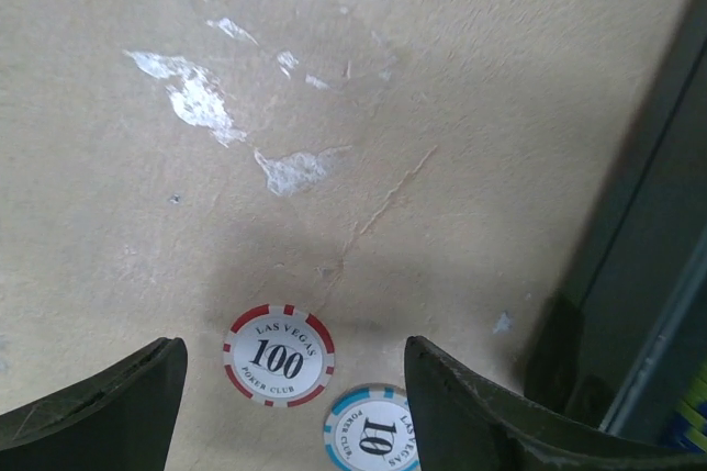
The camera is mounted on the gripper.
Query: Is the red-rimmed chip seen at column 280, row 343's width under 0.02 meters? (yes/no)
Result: no
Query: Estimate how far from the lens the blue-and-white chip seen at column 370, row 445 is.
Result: approximately 0.177 meters
